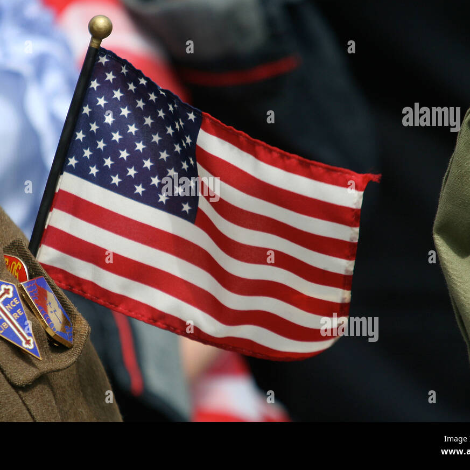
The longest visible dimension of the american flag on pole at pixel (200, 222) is fifteen centimetres.
